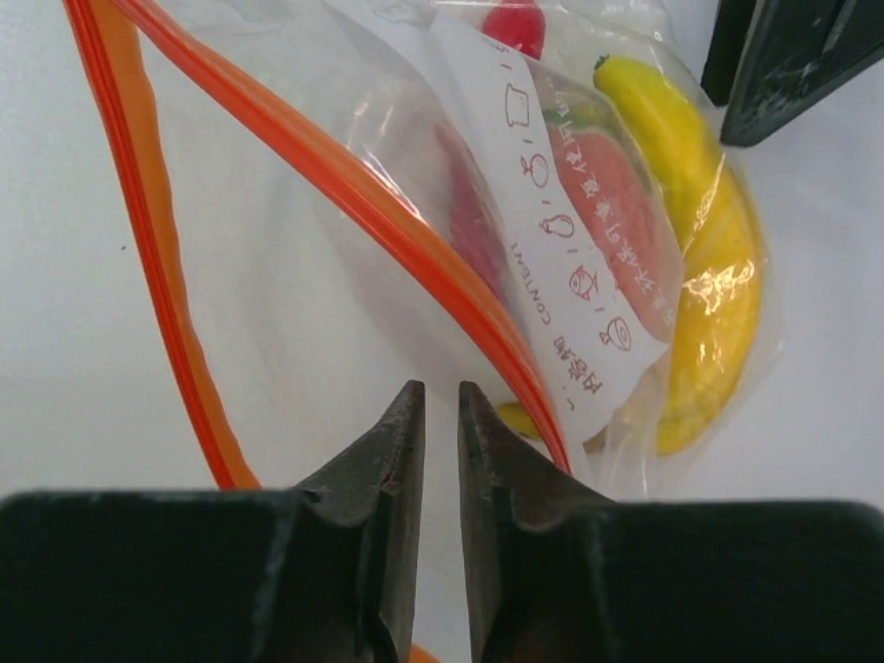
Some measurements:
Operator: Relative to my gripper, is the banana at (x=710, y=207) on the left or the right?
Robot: Right
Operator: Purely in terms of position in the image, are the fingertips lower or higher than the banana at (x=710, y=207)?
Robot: Lower
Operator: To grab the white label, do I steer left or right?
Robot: Right
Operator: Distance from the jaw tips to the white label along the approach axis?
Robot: 19 mm
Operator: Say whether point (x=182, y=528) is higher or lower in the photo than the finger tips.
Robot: Lower
